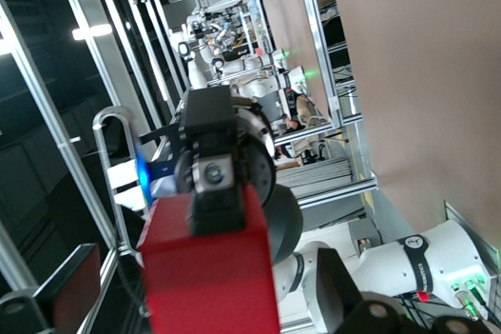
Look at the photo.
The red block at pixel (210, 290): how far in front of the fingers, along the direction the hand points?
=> Approx. 0.8 inches.
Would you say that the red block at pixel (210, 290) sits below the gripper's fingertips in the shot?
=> Yes.
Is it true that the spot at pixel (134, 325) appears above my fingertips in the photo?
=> No.
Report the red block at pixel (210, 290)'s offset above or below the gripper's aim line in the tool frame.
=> Down by 1.2 inches.
